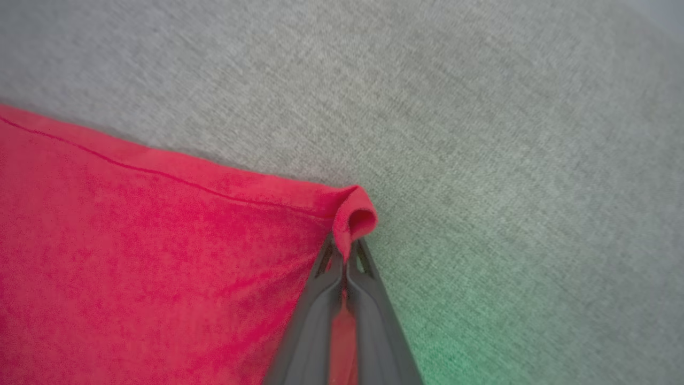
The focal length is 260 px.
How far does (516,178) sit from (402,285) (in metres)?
0.059

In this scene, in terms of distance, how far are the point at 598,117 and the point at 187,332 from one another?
0.176 metres

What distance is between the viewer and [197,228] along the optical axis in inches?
3.61

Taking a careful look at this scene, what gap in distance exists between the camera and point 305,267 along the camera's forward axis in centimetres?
9.2

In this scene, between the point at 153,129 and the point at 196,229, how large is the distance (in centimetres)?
4.2

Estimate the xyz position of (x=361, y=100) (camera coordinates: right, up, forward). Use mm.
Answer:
(7, 42, 99)

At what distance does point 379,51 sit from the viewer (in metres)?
0.103

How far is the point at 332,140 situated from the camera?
9.7 cm

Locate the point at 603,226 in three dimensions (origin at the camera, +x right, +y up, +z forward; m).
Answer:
(0.098, -0.005, 0.095)

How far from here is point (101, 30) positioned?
0.335 feet

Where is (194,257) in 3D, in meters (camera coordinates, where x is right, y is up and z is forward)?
(-0.051, -0.016, 0.091)

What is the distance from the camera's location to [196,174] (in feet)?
0.302

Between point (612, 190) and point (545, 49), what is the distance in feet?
0.209

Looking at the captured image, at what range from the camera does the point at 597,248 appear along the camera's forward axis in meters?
0.094

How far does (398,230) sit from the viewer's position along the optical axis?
0.093 m

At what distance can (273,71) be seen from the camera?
0.327 feet

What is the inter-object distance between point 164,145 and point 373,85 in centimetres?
8.1

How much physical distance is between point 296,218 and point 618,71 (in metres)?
0.150
